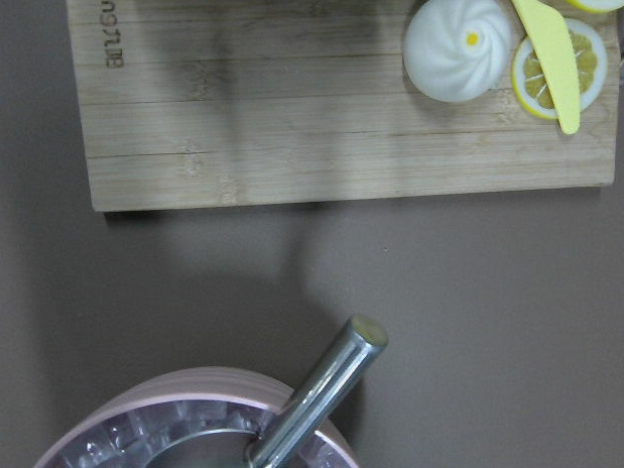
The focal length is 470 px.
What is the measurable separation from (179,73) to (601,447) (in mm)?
393

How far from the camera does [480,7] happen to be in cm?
24.2

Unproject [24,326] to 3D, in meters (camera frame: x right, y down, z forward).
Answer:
(-0.189, 0.061, 0.307)

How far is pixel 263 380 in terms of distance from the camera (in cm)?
26.4

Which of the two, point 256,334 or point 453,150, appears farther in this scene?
point 256,334

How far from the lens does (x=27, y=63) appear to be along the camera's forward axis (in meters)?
0.28

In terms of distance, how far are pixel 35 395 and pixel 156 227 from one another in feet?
0.48

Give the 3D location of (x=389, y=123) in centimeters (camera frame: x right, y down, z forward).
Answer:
(4.7, -6.7, 28.0)

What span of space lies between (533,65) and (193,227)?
9.05 inches

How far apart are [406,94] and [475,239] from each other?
10.6 centimetres

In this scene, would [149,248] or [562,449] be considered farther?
[562,449]

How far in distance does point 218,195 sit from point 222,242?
0.04 meters

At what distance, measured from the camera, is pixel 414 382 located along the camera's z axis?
12.93 inches

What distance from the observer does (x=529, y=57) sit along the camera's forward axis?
10.76 inches

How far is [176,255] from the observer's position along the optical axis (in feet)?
0.99

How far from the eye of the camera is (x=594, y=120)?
11.25 inches

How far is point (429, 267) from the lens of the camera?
31.2 centimetres

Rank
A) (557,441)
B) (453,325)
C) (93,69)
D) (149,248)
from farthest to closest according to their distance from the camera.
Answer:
(557,441), (453,325), (149,248), (93,69)

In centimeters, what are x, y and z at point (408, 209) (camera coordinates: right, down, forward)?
(6.3, -1.6, 30.3)

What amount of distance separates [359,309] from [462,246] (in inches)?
3.16

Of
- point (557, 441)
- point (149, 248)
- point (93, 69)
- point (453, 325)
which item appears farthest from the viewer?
point (557, 441)

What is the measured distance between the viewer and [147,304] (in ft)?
1.01

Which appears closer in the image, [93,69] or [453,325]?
[93,69]
